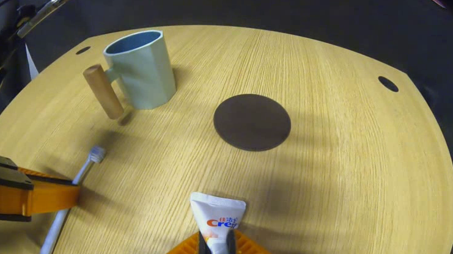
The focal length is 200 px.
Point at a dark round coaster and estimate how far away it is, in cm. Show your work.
Location: (252, 122)
Endpoints: (213, 123), (291, 123)
Span in the image = 291 - 213 = 78 px
Actual span ~ 8.2 cm
Distance from the camera = focal length * actual span / span in the image = 200 * 8.2 / 78 = 21.0 cm
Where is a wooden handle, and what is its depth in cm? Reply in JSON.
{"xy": [103, 91], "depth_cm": 15.6}
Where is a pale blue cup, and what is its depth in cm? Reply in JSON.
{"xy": [142, 77], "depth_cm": 17.5}
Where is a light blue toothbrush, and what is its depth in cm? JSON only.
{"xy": [89, 162], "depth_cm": 17.8}
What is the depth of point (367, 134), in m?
0.184
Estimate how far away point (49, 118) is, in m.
0.227
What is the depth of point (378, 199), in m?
0.141
